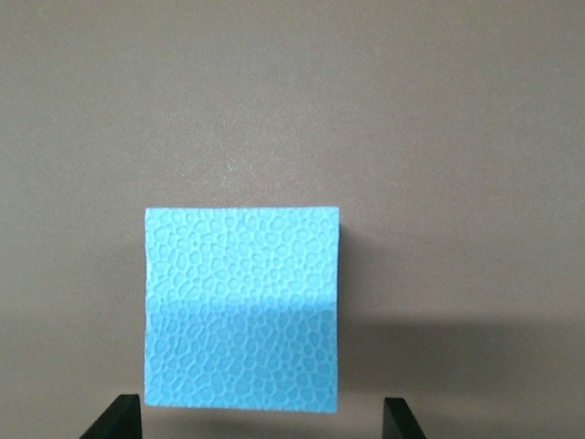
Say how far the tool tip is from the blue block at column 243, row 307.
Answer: Roughly 6.2 cm.
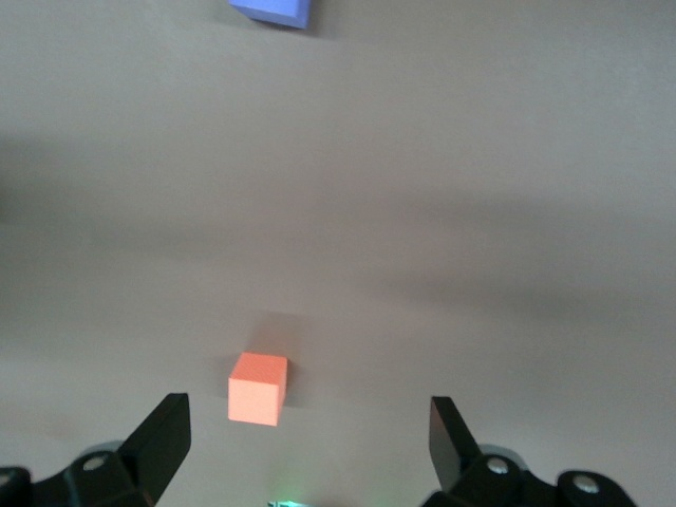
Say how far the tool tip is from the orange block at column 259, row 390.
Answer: Roughly 36.0 cm.
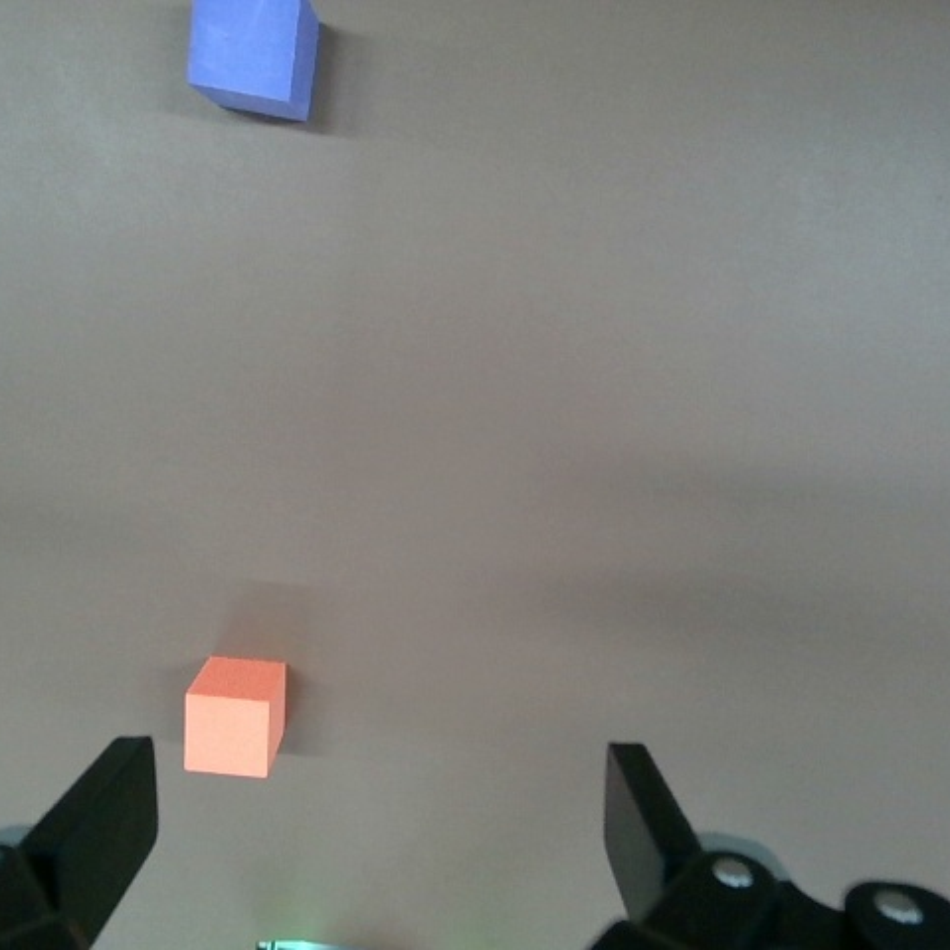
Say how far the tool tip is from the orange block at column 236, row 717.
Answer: Roughly 42.0 cm.
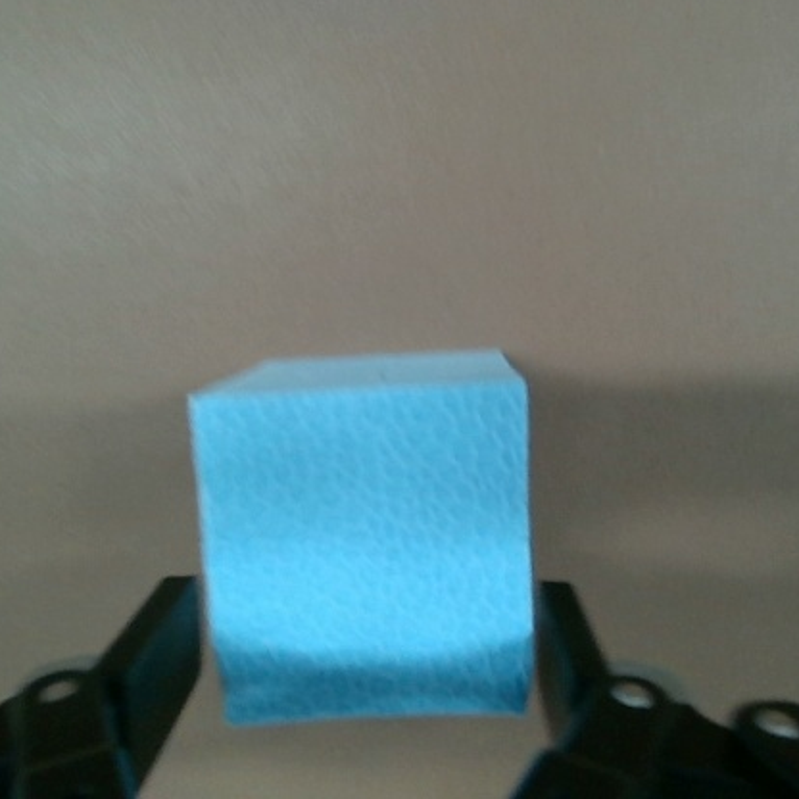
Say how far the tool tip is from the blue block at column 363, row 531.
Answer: Roughly 4.7 cm.
